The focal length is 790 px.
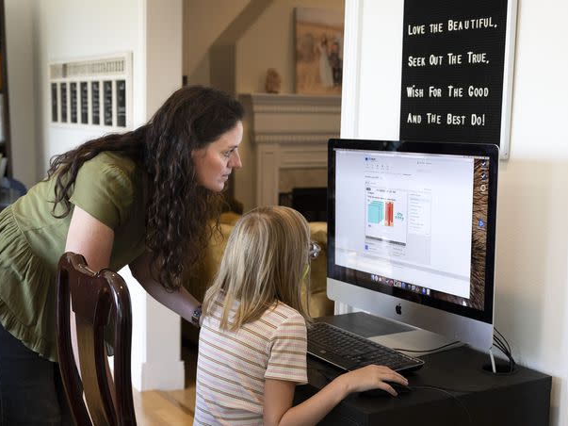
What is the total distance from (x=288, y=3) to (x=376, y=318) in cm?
405

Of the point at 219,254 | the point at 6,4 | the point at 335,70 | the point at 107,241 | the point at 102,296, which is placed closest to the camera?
the point at 102,296

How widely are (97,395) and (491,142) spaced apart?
111 cm

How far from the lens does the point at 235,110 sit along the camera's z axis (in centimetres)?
183

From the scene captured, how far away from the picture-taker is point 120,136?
5.99 ft

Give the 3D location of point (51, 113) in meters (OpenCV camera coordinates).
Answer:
(-1.44, -0.62, 4.87)

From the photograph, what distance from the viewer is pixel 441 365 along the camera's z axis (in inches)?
74.6

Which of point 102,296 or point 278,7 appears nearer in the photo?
point 102,296

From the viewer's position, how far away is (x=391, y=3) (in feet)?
7.30

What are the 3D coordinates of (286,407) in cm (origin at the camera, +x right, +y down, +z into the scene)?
(1, 41, 167)

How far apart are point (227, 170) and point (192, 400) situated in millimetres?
2150

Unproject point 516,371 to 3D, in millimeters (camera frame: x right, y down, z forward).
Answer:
(534, 365, 1849)

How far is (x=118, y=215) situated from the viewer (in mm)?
1712

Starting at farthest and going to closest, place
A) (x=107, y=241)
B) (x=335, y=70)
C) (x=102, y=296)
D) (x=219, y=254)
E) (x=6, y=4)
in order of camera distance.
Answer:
1. (x=335, y=70)
2. (x=6, y=4)
3. (x=219, y=254)
4. (x=107, y=241)
5. (x=102, y=296)

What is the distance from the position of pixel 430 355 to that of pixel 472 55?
749mm

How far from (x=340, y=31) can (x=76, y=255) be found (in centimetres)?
501

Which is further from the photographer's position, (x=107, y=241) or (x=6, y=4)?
(x=6, y=4)

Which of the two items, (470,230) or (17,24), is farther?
(17,24)

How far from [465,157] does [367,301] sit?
52 centimetres

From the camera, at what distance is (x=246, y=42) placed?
18.9 ft

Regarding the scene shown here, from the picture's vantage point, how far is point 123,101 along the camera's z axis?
3824mm

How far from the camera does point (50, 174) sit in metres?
1.88

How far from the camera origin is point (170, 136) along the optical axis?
175 centimetres
